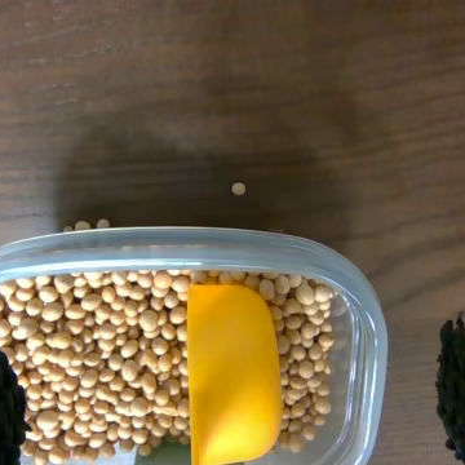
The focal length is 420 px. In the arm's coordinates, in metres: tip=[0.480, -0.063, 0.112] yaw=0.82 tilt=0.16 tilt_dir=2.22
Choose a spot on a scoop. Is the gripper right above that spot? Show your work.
Scoop: pixel (231, 333)
Where the gripper would land: (210, 274)
Error right in the picture ≈ 0.007 m
Error up in the picture ≈ -0.015 m
Picture right, in the arm's axes = (cos(yaw), sin(yaw)) = (cos(0.82), sin(0.82)) = (0.682, 0.731)
Picture up, in the arm's axes = (-sin(yaw), cos(yaw)) = (-0.731, 0.682)
Move = error right × picture right + error up × picture up = 0.007 × (0.682, 0.731) + (-0.015) × (-0.731, 0.682) = (0.016, -0.005) m
Goal = tip + move = (0.480, -0.063) + (0.016, -0.005) = (0.496, -0.068) m
Distance to move = √(0.016² + (-0.005)²) = 0.017 m
Lined up (within 0.02 m)? 0.017 < 0.02, so yes
